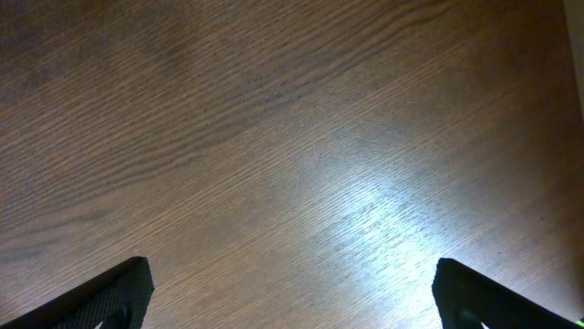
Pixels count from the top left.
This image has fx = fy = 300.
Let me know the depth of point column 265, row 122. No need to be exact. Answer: ~21 cm
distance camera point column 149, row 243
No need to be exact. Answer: ~22 cm
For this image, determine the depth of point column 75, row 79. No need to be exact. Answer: ~18 cm
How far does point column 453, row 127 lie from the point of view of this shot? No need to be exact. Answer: ~24 cm
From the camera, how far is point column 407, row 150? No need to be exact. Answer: ~24 cm
